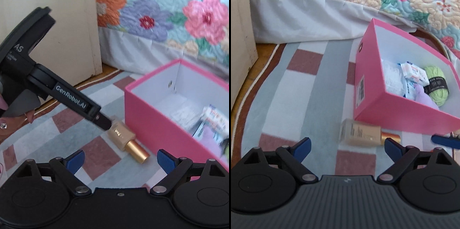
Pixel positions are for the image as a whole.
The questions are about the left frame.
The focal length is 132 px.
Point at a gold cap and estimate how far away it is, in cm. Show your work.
Location: (137, 152)
Endpoints: (127, 143), (146, 160)
Size in pixels = sqrt((146 - 127)^2 + (160 - 143)^2) = 25 px
True size: about 4.7 cm
Depth = focal length * true size / size in pixels = 132 * 4.7 / 25 = 24.8 cm
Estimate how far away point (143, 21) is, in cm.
30.7
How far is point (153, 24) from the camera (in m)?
0.305
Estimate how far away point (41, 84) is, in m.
0.105
